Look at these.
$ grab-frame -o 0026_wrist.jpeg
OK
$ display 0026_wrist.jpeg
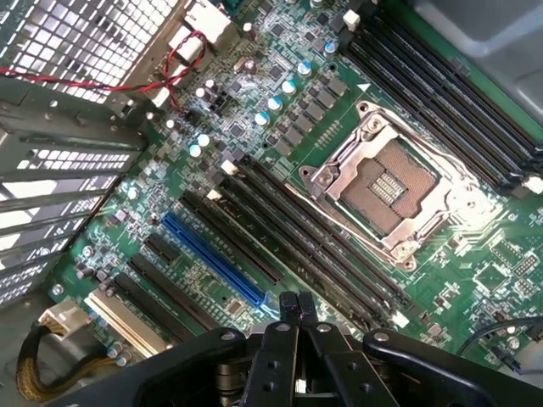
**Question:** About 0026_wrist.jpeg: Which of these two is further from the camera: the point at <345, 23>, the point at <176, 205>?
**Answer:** the point at <176, 205>

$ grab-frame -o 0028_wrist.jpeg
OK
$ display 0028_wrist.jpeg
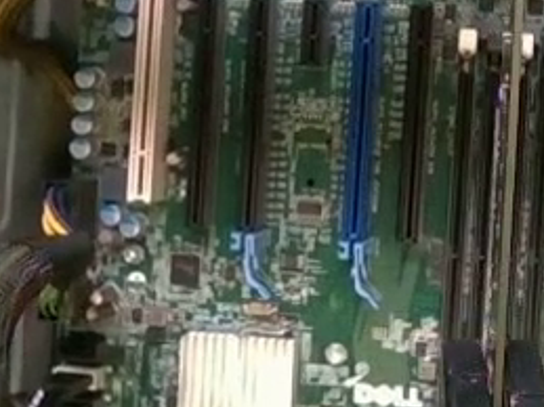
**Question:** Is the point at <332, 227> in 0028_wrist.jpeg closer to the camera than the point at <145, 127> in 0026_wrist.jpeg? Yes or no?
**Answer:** no

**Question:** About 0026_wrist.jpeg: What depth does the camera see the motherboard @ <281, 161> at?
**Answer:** 0.224 m

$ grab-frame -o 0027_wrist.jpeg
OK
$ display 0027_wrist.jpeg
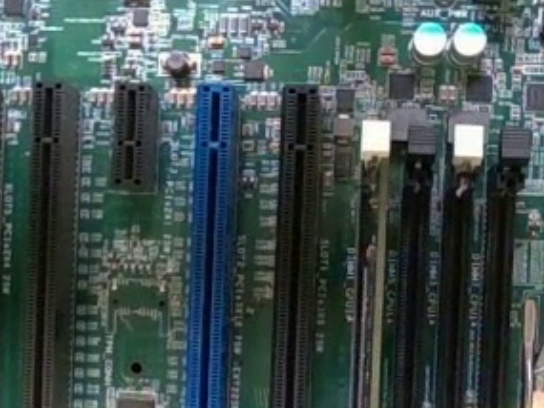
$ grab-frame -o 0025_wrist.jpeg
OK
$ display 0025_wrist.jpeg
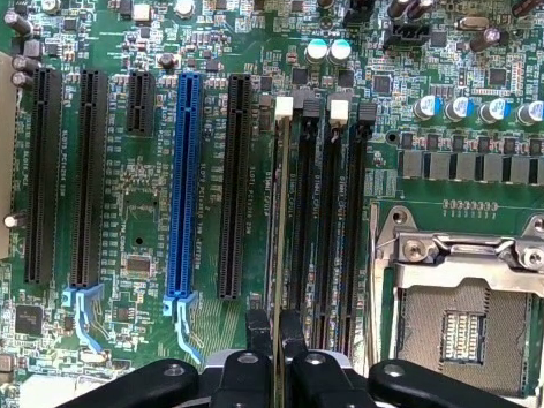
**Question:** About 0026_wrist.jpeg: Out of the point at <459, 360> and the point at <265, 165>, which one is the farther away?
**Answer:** the point at <265, 165>

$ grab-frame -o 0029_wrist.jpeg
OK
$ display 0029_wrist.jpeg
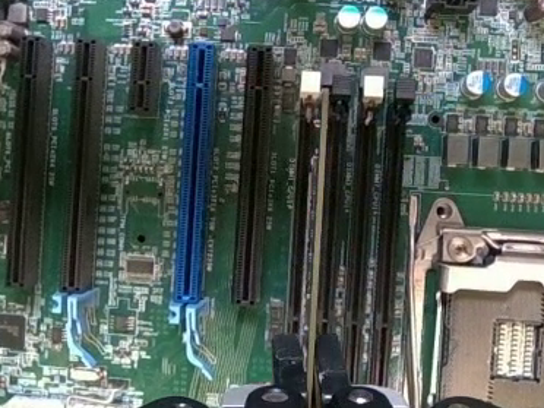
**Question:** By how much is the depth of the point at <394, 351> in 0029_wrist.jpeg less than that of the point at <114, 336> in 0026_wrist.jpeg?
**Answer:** 0.049 m

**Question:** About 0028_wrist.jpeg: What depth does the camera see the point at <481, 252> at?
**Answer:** 0.304 m

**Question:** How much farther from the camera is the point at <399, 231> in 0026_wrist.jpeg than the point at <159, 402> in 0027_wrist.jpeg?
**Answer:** 0.032 m

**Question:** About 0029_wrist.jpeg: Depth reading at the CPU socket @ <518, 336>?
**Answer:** 0.201 m

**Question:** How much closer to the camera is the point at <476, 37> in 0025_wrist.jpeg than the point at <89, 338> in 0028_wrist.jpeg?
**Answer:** 0.160 m

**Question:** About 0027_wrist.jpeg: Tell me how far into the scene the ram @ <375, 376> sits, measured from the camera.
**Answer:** 0.175 m

